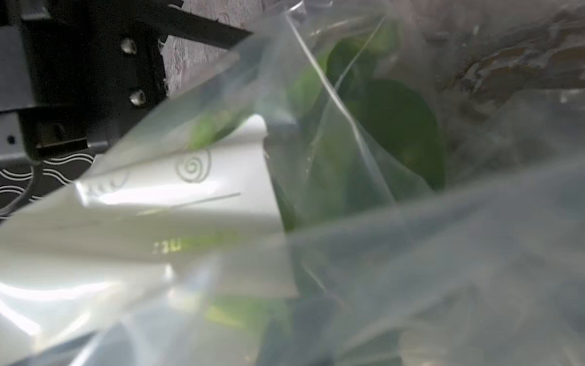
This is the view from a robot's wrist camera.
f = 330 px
Estimate how far from the lens the point at (335,365) is. I need it in centimetres. Return JSON.
Answer:
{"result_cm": 10.3}
What depth would a depth sensor at the camera report for the point at (572,67), in centimetres? Return JSON.
Answer:
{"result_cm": 12.3}
need distance the point at (39,91) to the point at (530,47)
I need it in centimetres. Return JSON.
Answer:
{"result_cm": 20.0}
the camera and the point at (146,59) more than 20 cm apart? Return JSON.
Answer:
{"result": false}
The point at (478,117) is how far from the camera, in centimetres? Return JSON.
Answer:
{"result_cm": 14.5}
Find the depth of the point at (39,91). I need it in centimetres. Return JSON.
Answer:
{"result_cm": 12.8}
I'm wondering how far the point at (478,117) is from the point at (335,365). I need it in centimetres. Return JSON.
Answer:
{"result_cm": 11.3}
The point at (530,47) — depth, in centimetres? Return JSON.
Answer:
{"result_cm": 13.3}
